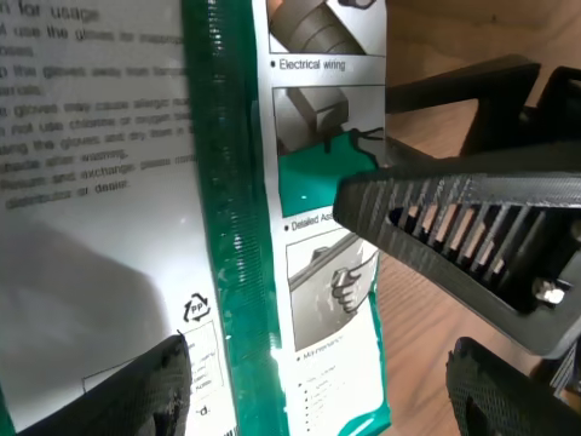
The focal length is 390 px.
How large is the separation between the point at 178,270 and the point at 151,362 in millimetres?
37

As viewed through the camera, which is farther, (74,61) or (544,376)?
(544,376)

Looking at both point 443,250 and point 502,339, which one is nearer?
point 443,250

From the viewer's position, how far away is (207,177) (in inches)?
4.51

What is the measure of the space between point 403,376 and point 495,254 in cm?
20.0

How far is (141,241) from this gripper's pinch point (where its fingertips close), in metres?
0.054

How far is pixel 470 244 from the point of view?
0.104 m

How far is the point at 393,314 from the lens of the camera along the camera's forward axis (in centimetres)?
25.8

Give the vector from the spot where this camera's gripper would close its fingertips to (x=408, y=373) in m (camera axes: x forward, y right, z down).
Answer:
(0.184, 0.079, 0.079)

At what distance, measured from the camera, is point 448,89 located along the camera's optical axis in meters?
0.154

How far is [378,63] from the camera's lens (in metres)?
0.145

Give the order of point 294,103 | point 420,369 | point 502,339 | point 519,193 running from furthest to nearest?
point 502,339, point 420,369, point 294,103, point 519,193

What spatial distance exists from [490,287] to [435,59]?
159 mm

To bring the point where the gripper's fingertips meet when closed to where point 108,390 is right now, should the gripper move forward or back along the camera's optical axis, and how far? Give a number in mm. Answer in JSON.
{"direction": "back", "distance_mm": 27}

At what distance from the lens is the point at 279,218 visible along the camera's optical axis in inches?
5.25

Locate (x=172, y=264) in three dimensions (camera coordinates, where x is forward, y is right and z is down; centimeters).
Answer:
(11.2, -3.2, 1.3)

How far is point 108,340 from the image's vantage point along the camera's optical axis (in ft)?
0.341

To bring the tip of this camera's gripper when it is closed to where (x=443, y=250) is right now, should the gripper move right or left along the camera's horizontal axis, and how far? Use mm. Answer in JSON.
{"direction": "right", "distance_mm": 37}

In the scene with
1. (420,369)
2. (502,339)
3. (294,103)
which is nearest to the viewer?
(294,103)

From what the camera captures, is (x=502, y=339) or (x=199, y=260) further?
(x=502, y=339)

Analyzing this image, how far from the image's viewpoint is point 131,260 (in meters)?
0.104

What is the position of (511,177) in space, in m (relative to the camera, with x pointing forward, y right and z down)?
(0.088, 0.052, -0.010)

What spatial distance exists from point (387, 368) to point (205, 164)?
0.207 metres

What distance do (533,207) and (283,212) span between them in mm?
75

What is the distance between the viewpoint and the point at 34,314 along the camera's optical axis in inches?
3.69

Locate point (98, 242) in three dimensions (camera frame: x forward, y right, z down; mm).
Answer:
(99, -46, 6)

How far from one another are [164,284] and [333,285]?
69 millimetres
